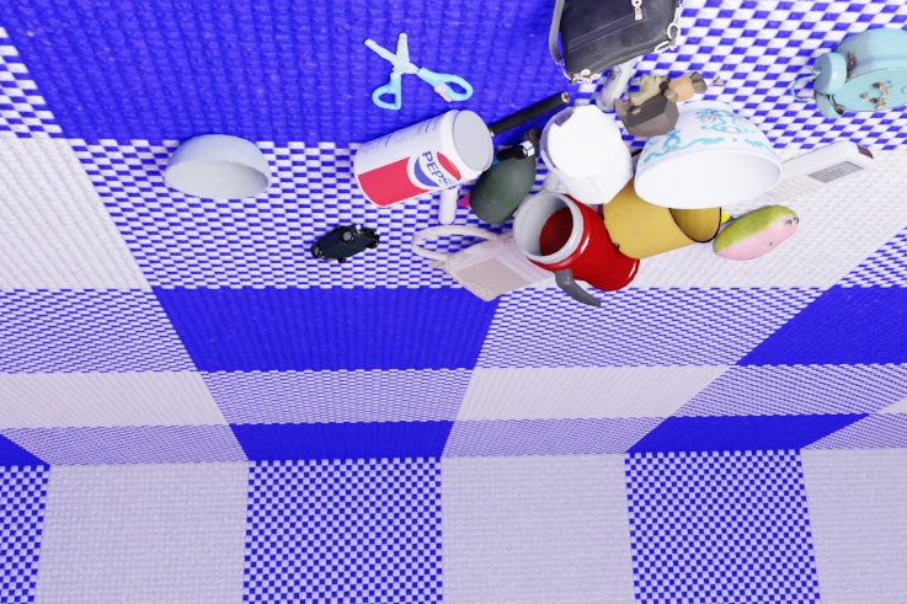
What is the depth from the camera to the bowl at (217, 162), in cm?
115.4
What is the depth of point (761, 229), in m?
1.367
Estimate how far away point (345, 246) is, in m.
1.375
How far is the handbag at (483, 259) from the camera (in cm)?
139.1
